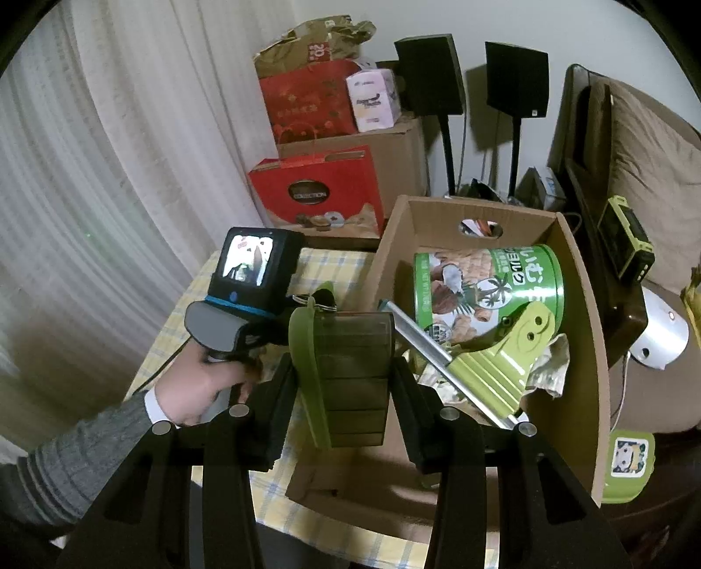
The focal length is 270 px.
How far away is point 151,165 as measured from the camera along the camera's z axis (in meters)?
0.364

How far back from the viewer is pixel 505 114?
0.654 metres

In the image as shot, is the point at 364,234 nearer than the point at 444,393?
No

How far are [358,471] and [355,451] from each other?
0.022 meters

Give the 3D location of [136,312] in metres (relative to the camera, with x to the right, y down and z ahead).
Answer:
(-0.501, 0.052, 0.513)

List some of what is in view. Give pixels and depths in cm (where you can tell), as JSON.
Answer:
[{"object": "green smiley-faced clip", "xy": [504, 350], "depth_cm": 18.0}, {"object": "cardboard box", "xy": [583, 307]}, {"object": "sofa cushion", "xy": [649, 166]}, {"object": "metal bar", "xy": [421, 333], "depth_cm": 22.8}, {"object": "green biscuit tin", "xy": [491, 280], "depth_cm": 20.8}]

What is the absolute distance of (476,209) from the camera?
30.9 cm

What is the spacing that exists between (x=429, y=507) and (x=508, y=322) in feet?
0.605

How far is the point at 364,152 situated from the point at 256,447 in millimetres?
613

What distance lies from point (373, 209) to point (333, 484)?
586 millimetres

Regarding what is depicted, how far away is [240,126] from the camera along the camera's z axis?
0.565 meters

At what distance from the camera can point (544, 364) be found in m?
0.201

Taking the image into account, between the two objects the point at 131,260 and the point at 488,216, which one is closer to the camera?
the point at 488,216

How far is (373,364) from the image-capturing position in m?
0.111

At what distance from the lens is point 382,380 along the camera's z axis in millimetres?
113

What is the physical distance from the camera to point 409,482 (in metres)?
0.202

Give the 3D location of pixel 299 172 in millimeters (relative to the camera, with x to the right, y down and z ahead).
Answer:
(-106, -287, 604)

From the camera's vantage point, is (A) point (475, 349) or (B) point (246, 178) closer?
(A) point (475, 349)
